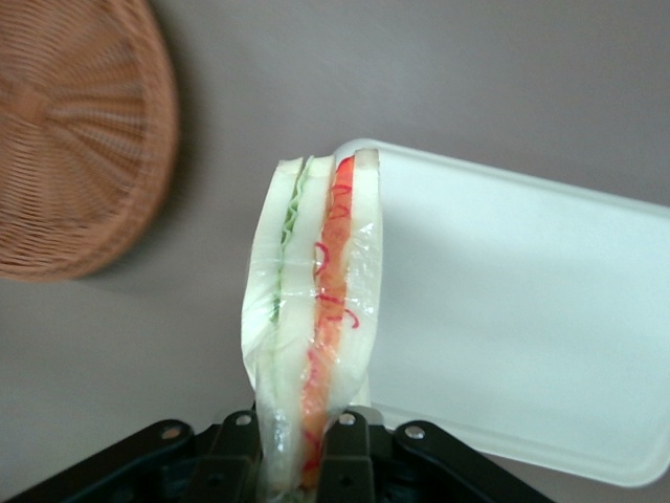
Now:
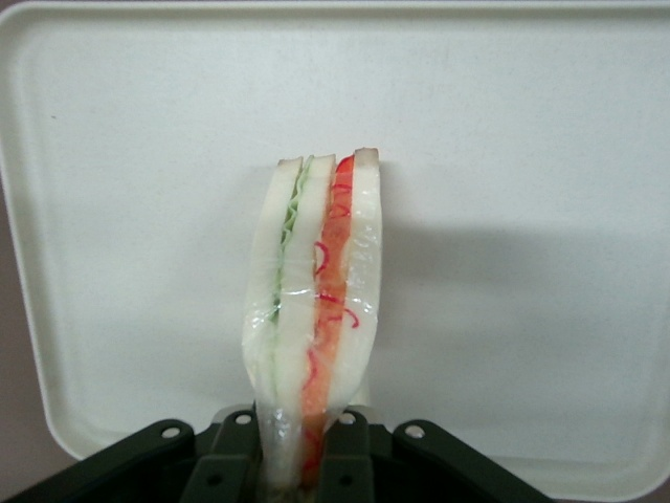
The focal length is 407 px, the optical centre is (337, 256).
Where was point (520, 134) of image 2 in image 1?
[626, 265]
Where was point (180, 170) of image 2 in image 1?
[418, 242]
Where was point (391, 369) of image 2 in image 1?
[510, 382]
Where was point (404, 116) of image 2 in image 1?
[562, 242]
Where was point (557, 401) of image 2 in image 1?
[605, 420]
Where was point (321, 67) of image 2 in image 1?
[523, 204]
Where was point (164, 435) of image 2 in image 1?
on the gripper
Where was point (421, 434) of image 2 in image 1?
on the gripper
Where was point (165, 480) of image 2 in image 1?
on the gripper
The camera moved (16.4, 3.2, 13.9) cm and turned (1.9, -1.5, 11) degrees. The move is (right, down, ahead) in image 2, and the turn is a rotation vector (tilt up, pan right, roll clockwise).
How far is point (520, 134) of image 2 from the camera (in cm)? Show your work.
Match in image 1: (626, 265)
Lens distortion: small
Corrected for the turn = (626, 265) rotated by (-1.9, 1.5, -11) degrees = (640, 221)
Shift in x = 640 - 520 = 120 px
Pixels from centre = 640 - 337 = 303 px
Depth = (focal length * move right - pixels from centre * move ahead) / shift = (407 * 16.4 - 303 * 13.9) / 120 = (6674.8 - 4211.7) / 120 = 2463.1 / 120 = 20.5 cm
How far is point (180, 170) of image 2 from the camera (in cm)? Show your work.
Match in image 1: (418, 242)
Lens distortion: small
Corrected for the turn = (418, 242) rotated by (-1.9, 1.5, -11) degrees = (426, 239)
Shift in x = 426 - 180 = 246 px
Pixels from centre = 426 - 337 = 89 px
Depth = (focal length * move right - pixels from centre * move ahead) / shift = (407 * 16.4 - 89 * 13.9) / 246 = (6674.8 - 1237.1) / 246 = 5437.7 / 246 = 22.1 cm
